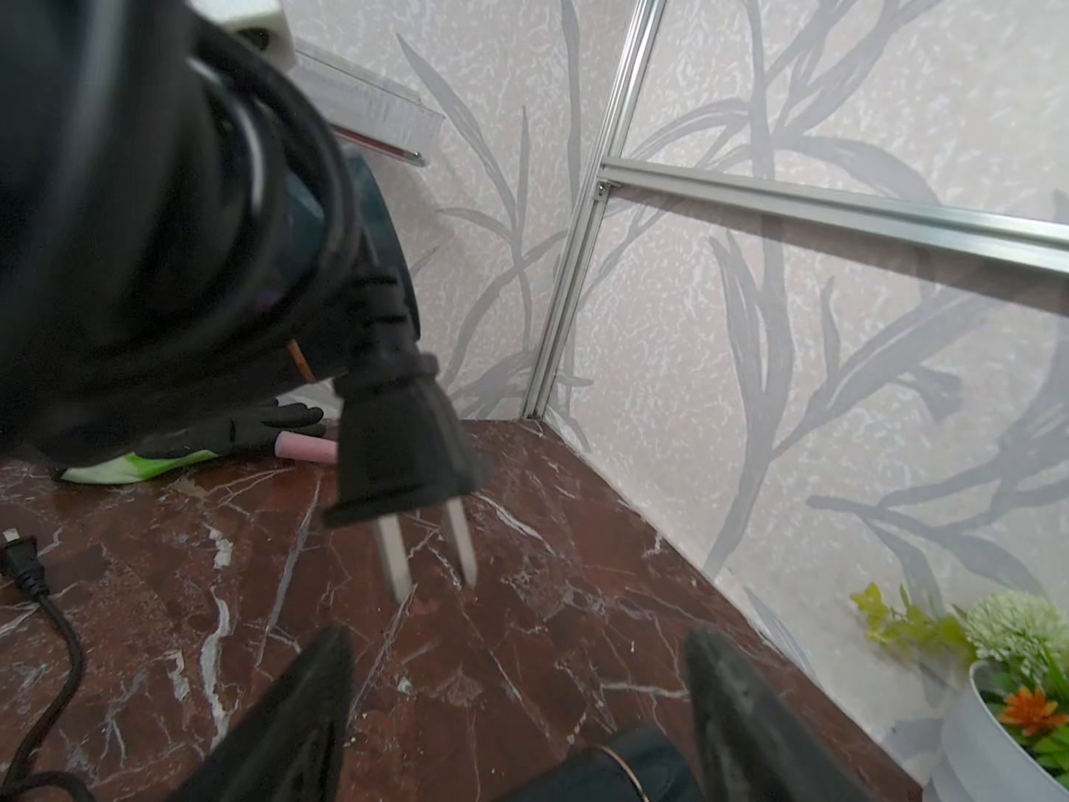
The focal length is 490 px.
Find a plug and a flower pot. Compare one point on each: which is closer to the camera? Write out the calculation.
Plug: pixel (18, 555), depth ≈ 32.9 cm
Flower pot: pixel (987, 770), depth ≈ 29.7 cm
Compare the depths: 29.7 < 32.9
Answer: flower pot
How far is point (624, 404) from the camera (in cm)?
72.6
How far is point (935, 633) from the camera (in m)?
0.38
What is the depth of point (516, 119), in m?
0.70
